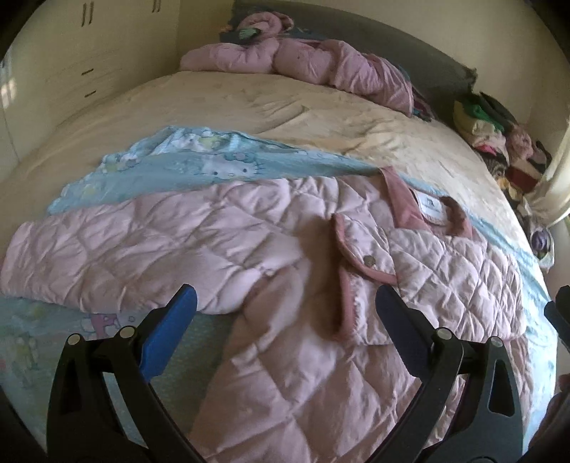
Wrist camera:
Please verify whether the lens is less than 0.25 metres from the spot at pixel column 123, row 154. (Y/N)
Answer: N
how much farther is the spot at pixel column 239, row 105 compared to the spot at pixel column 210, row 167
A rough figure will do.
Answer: The spot at pixel column 239, row 105 sits 0.26 metres further back.
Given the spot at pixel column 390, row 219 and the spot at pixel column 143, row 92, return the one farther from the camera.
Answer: The spot at pixel column 143, row 92, it's more distant.
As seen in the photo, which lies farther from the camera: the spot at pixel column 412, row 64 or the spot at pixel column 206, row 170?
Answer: The spot at pixel column 412, row 64 sits farther back.
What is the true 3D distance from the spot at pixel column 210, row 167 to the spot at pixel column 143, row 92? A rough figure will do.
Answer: Straight line: 0.73 metres.
